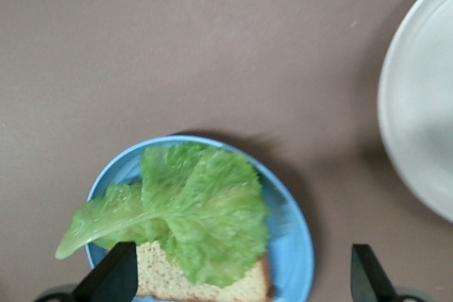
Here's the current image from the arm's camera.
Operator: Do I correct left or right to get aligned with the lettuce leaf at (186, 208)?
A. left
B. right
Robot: A.
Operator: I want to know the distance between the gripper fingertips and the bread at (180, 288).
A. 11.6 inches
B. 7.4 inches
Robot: B.
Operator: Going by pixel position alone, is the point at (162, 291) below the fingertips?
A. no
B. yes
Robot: B.
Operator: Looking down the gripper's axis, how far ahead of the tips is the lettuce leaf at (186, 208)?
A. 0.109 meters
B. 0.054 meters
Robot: A.
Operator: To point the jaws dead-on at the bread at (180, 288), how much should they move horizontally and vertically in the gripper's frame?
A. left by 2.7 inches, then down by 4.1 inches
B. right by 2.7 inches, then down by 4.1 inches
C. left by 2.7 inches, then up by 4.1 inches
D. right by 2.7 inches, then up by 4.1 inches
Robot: A.
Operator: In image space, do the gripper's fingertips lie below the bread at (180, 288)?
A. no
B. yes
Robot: A.
